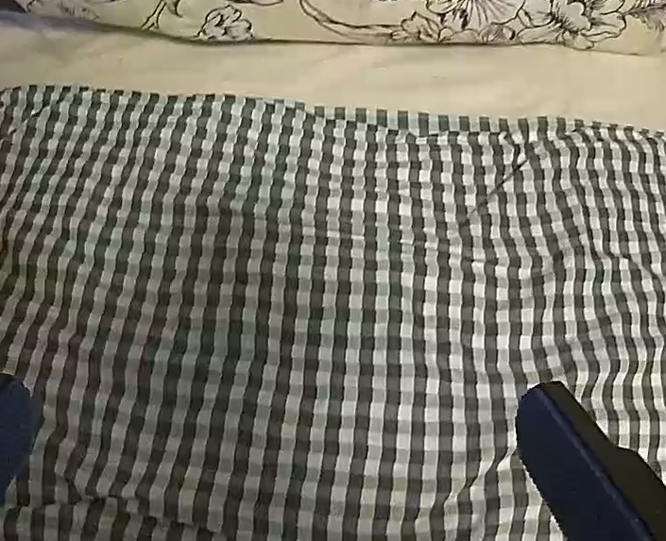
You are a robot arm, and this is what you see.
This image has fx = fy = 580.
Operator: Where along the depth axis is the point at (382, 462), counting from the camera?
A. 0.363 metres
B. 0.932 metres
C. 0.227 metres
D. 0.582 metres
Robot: A
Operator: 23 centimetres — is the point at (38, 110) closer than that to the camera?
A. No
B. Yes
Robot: A
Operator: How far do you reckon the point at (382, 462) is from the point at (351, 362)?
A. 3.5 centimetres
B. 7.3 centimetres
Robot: B
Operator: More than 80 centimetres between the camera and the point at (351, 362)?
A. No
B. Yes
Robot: A
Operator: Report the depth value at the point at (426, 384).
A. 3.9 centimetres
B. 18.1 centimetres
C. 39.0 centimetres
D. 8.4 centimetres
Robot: C
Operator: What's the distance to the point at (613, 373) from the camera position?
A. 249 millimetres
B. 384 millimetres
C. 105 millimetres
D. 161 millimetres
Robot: B
